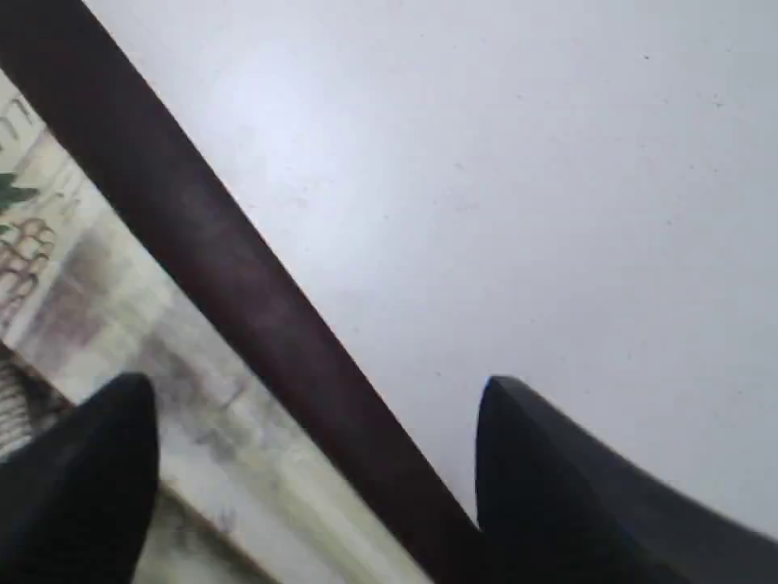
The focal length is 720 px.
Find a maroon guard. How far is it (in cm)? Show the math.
Location: (198, 244)
Edge pixels: (201, 310), (273, 252)
Apparent span = √((273 − 201)² + (310 − 252)²) = 92 px
Real span ≈ 2.4 cm
Depth = focal length × real span ÷ apparent span = 720 × 2.4 ÷ 92 = 18.8 cm
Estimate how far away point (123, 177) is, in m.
0.193
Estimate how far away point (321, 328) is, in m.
0.186
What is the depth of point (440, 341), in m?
0.186
